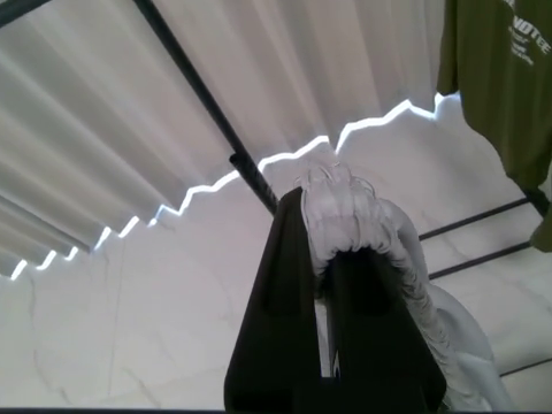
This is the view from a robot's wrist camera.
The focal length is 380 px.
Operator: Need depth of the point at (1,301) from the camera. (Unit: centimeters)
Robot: About 194.5 centimeters
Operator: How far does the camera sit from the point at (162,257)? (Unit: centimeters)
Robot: About 170.1 centimeters
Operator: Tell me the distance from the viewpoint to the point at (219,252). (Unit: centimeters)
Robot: About 159.6 centimeters
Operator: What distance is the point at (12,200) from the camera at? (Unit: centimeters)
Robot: About 154.9 centimeters
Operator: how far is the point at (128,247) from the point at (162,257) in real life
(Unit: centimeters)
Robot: About 23.2 centimeters
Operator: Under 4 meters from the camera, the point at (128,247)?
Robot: Yes
